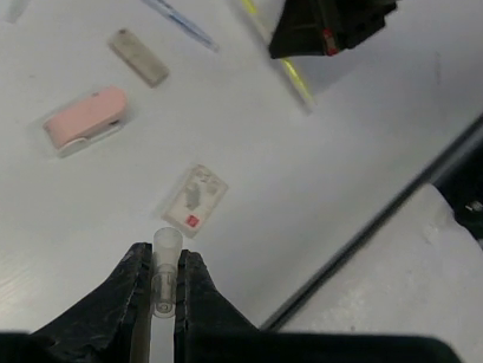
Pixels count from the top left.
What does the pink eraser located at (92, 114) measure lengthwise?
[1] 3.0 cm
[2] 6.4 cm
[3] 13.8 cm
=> 2
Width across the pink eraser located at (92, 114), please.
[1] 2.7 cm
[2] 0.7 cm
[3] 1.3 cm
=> 1
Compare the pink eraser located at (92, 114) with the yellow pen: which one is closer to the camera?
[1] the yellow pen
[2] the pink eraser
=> 2
